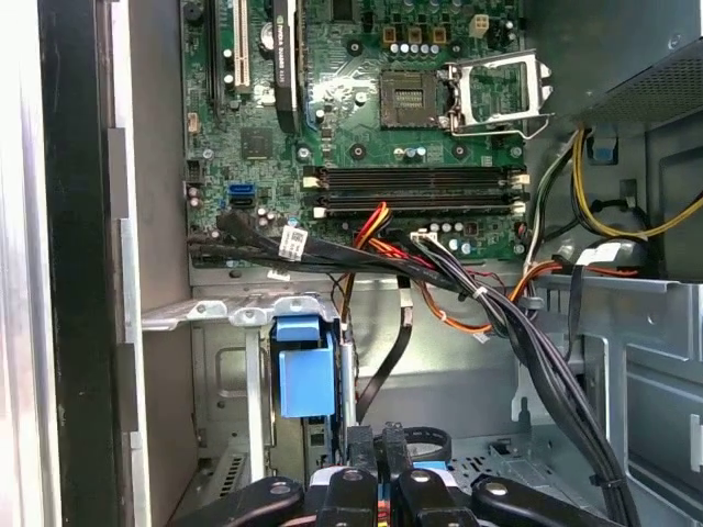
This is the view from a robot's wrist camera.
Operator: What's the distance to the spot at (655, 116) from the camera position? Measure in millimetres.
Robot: 292
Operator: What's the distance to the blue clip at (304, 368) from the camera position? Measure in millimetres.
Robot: 171
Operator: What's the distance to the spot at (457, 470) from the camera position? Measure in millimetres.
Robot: 310
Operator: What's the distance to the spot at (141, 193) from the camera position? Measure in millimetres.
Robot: 219
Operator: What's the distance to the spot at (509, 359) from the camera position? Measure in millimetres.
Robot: 343
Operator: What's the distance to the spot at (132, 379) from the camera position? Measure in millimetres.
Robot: 154
